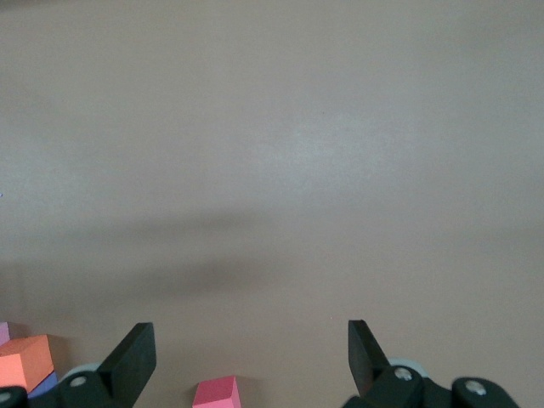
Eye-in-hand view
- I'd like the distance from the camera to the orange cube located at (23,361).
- 19.0 inches.
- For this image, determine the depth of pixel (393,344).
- 21.5 inches.
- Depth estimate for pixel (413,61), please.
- 20.3 inches.
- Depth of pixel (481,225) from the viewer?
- 21.1 inches.
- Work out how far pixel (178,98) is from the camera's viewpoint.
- 20.1 inches.
